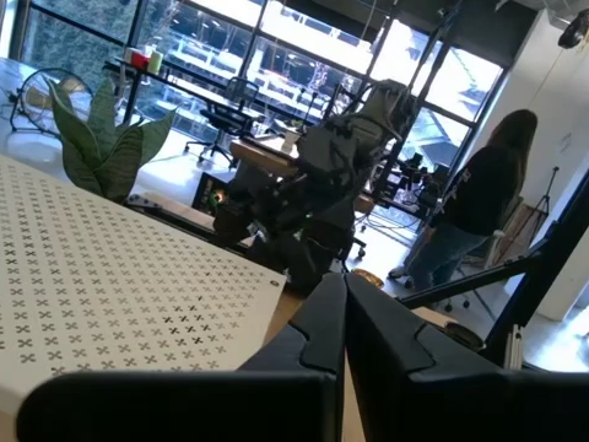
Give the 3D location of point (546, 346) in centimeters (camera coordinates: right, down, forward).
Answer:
(233.6, 116.5, 355.3)

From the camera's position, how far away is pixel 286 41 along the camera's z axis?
4.381 metres

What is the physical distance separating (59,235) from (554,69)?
552.2 centimetres

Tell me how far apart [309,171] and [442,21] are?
190.34 inches

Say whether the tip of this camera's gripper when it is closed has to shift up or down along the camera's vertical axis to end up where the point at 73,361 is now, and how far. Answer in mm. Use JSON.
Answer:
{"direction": "down", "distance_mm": 55}

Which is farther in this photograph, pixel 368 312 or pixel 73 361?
pixel 73 361

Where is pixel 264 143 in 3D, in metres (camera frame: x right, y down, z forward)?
(-0.178, -0.465, 2.393)

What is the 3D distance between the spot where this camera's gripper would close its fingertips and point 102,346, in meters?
0.183

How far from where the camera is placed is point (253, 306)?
325 mm

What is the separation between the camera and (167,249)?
35.5cm

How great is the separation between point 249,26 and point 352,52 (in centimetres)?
116.1

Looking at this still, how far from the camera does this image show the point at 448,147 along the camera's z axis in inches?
184.93

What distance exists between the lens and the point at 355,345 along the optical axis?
87 mm

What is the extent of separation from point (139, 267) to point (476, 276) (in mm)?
596

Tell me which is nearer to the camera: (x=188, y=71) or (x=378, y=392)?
(x=378, y=392)

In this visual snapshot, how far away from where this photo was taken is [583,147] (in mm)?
4575

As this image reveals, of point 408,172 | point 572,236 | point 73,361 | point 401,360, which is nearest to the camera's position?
point 401,360

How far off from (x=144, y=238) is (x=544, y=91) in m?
5.378

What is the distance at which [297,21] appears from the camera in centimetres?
432.8

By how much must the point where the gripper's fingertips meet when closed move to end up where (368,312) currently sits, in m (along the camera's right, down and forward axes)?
(0.001, -0.002, -0.029)

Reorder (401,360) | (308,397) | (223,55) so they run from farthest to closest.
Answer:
(223,55), (401,360), (308,397)

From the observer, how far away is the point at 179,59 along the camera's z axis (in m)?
4.498

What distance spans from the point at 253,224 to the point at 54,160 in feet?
10.819

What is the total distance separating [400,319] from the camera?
75 mm

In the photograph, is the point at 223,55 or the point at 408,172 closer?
the point at 408,172

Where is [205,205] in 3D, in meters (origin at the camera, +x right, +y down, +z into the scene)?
(-0.601, -0.104, 2.725)

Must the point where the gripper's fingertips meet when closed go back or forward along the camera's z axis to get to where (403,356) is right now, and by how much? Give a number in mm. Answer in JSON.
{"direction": "back", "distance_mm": 47}
